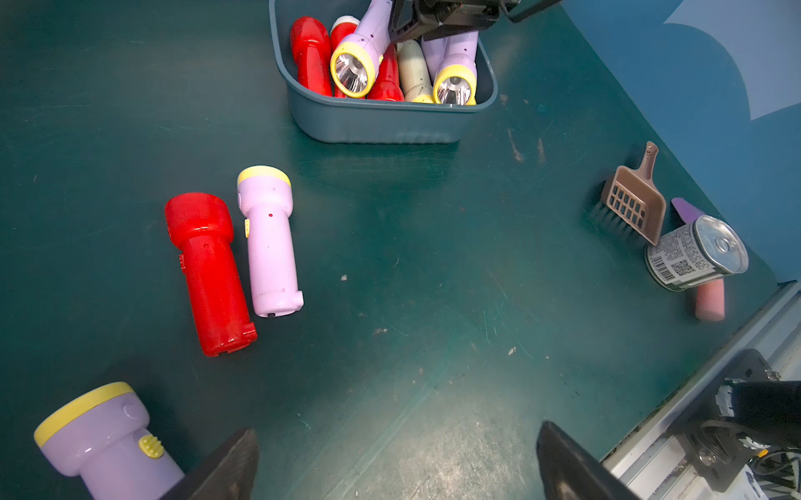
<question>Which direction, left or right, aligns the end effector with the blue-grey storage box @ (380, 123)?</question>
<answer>left</answer>
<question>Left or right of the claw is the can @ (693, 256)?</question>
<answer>right</answer>
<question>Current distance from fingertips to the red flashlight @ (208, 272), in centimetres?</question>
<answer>18.5 centimetres</answer>
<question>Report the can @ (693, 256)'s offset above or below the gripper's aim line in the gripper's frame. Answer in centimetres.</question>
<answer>down by 5.5 centimetres</answer>
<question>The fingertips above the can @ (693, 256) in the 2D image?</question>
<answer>no</answer>
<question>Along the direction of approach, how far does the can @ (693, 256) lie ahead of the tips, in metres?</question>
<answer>0.230 metres</answer>
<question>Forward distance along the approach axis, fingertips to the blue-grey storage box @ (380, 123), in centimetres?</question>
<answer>26.3 centimetres</answer>
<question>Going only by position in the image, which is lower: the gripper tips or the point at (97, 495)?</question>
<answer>the point at (97, 495)</answer>
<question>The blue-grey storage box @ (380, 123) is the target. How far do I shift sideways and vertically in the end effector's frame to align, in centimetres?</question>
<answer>left by 1.7 centimetres, then up by 7.4 centimetres</answer>
